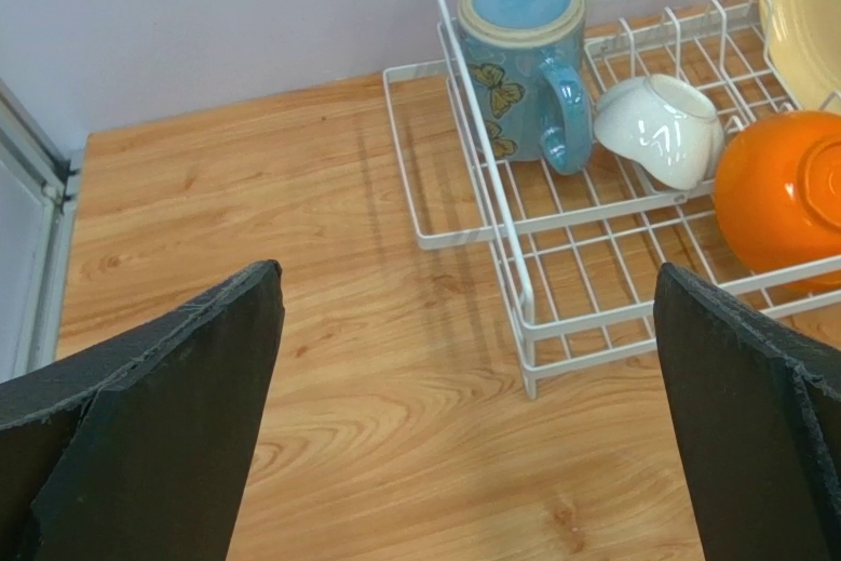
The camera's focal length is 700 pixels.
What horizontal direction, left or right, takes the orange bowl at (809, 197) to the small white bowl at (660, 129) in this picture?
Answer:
Left.
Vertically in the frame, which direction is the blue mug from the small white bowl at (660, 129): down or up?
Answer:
Up.
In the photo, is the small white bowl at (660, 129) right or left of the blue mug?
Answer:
Right.
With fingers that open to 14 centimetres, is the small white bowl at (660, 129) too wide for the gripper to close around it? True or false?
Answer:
False.
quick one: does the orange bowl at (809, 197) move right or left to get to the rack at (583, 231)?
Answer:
Left.
